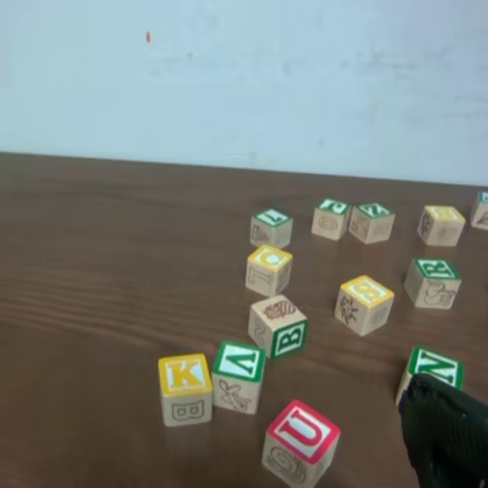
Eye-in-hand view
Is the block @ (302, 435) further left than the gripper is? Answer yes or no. No
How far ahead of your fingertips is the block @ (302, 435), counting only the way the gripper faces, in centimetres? 9.5
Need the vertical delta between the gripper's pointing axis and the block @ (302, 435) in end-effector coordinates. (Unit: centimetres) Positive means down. +12.3
